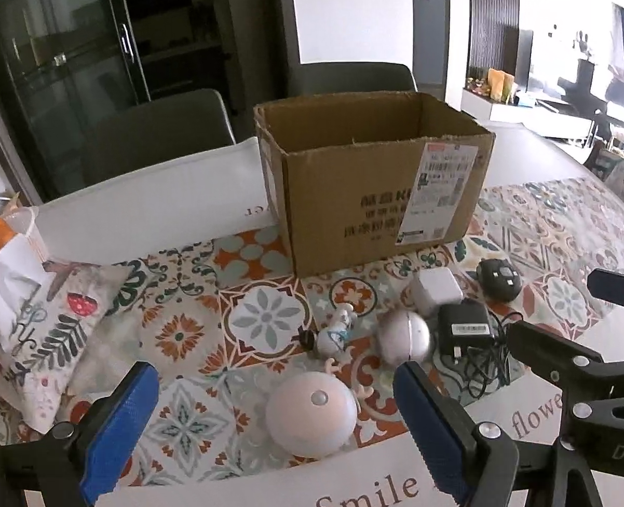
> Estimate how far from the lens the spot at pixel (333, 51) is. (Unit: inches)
About 50.2 inches from the camera.
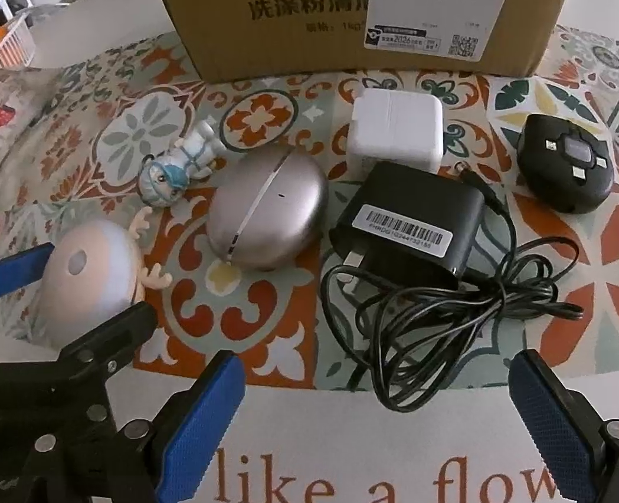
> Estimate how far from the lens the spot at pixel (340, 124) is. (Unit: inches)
About 7.9 inches from the camera.
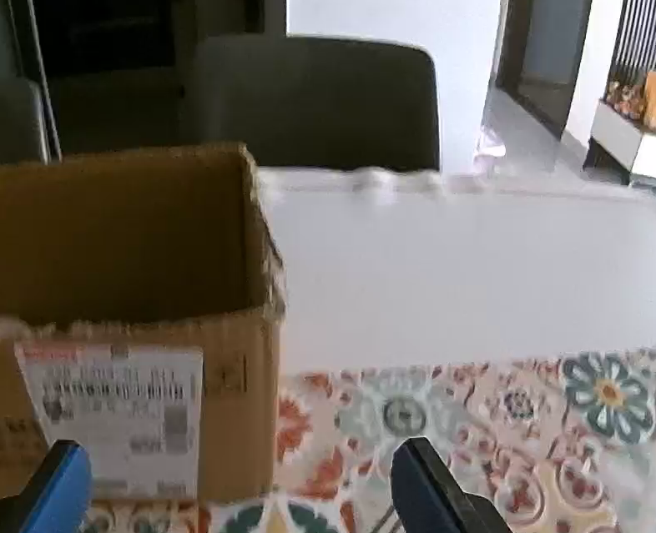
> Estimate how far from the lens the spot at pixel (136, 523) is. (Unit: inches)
About 10.1 inches from the camera.
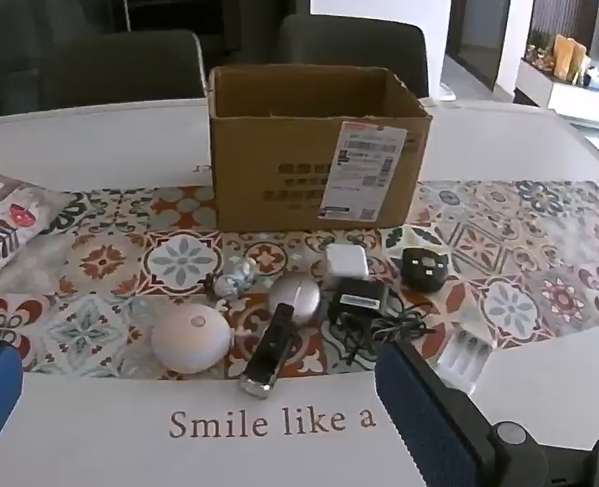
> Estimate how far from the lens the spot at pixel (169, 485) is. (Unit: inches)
About 11.3 inches from the camera.
